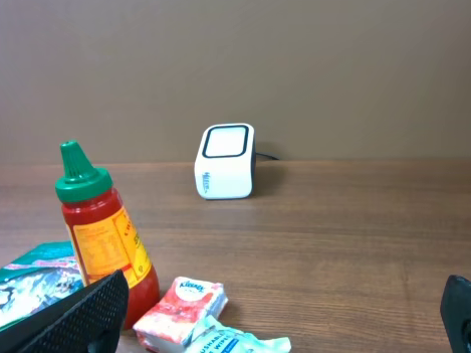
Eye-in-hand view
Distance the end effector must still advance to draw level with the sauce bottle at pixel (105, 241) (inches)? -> 5.7 in
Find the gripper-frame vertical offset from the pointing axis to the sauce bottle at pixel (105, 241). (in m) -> down 0.093 m
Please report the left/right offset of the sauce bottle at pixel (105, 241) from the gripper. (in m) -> left 0.148 m
